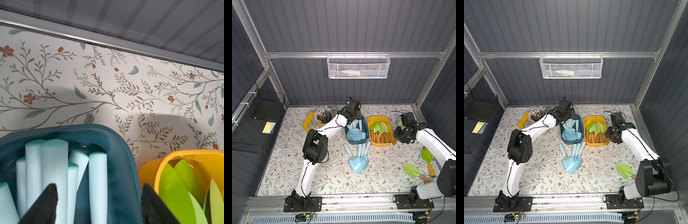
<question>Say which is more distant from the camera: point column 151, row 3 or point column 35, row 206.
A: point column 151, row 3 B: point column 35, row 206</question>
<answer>A</answer>
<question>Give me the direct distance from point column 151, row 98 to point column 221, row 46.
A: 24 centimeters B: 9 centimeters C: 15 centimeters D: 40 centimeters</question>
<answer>A</answer>
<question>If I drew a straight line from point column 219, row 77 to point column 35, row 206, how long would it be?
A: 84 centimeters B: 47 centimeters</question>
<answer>B</answer>
